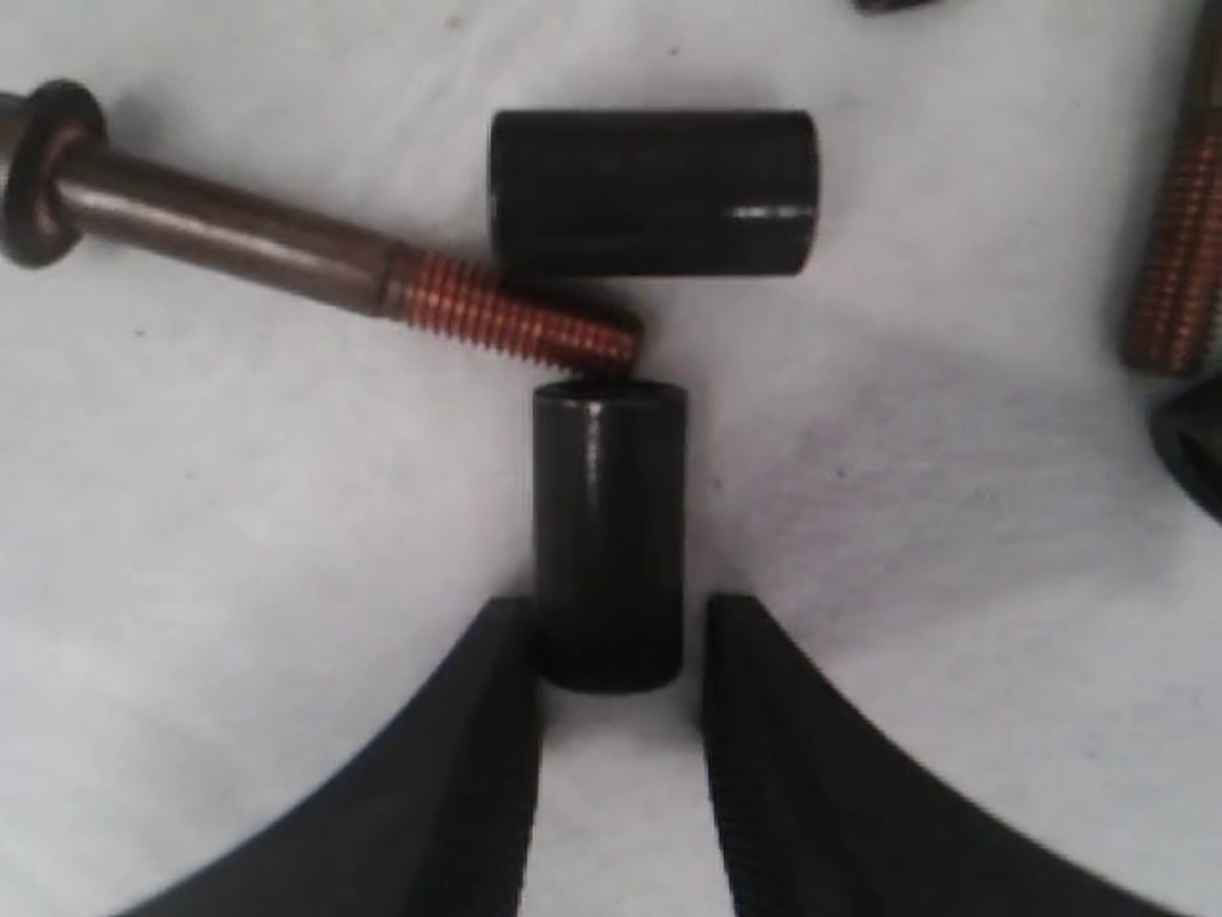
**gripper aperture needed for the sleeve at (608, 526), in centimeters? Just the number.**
1.6

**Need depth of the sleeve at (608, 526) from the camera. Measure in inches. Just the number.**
3.9

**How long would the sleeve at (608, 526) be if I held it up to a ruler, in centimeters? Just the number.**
3.4

